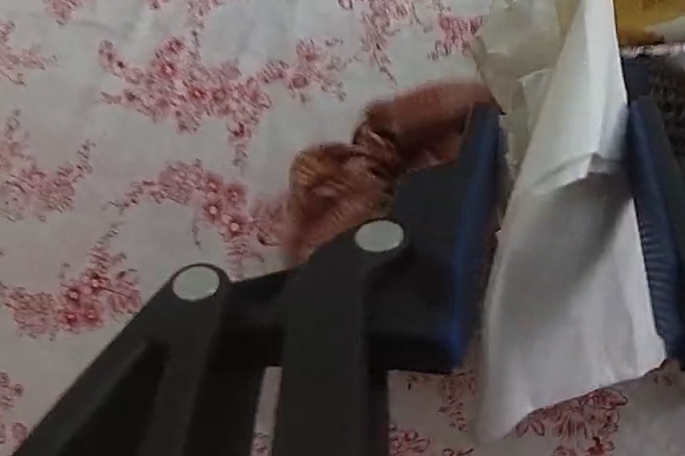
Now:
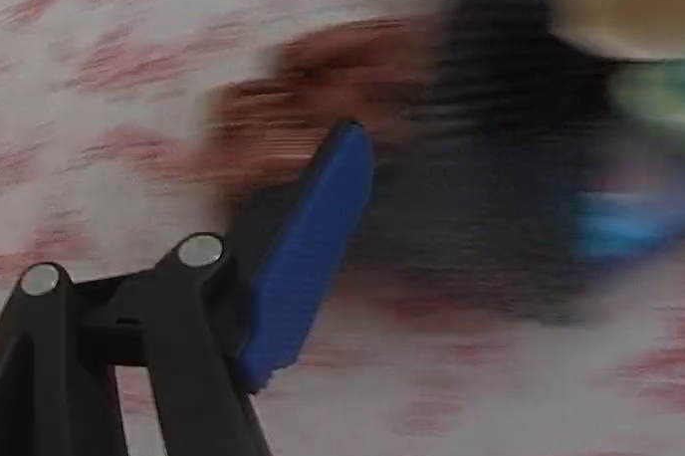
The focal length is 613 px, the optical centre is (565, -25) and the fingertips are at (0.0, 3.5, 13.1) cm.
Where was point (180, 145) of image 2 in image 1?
[251, 197]
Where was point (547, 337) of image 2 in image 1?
[653, 438]
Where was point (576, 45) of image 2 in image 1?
out of view
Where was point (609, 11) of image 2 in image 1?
out of view
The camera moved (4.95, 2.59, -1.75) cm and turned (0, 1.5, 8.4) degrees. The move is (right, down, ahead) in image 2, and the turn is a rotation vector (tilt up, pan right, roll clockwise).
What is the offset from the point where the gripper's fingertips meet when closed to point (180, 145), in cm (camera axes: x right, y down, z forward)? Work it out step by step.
Same point in image 1: (251, 197)
Lens distortion: large, but it mostly cancels out here
Without the rotation = (251, 197) rotated by (0, -1.5, -8.4) degrees = (267, 245)
Parallax in y = 245 − 145 = 100 px
Pixels from centre = 245 − (-25) = 270 px
Depth = (focal length × move down − pixels from centre × move ahead) / parallax = (613 × 2.59 − 270 × (-1.75)) / 100 = (1587.67 − (-472.5)) / 100 = 2060.17 / 100 = 20.6 cm
Right of the camera ≈ -15.7 cm
Down from the camera ≈ 6.9 cm
From the fingertips = (right, down, depth) − fingertips = (-15.7, 6.9, 20.6) − (0.0, 3.5, 13.1) = (-15.7, 3.4, 7.5) cm
Between the fingers? no
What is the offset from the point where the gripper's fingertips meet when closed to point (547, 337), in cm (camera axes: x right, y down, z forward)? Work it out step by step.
Same point in image 1: (653, 438)
Lens distortion: too large to triangulate
Depth by eye ≈ 16.4 cm
Right of the camera ≈ -0.6 cm
Down from the camera ≈ 11.1 cm
From the fingertips = (right, down, depth) − fingertips = (-0.6, 11.1, 16.4) − (0.0, 3.5, 13.1) = (-0.6, 7.6, 3.3) cm
Between the fingers? no
